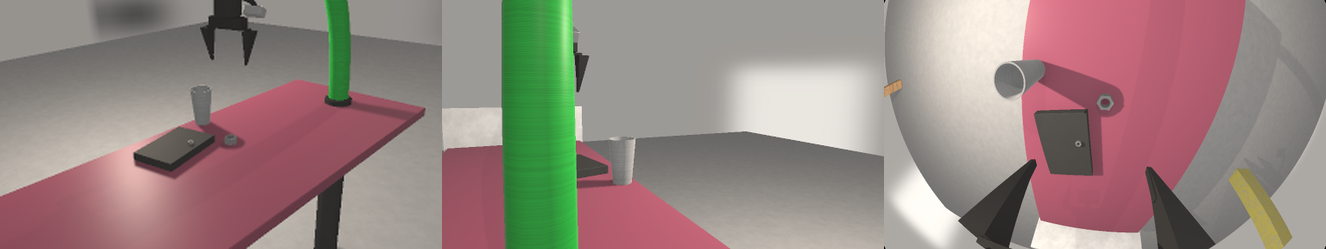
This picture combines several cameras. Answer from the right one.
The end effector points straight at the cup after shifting 168 millimetres to the left and 53 millimetres up.
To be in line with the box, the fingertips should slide 89 millimetres to the left.
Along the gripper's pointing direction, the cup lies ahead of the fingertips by 169 millimetres.
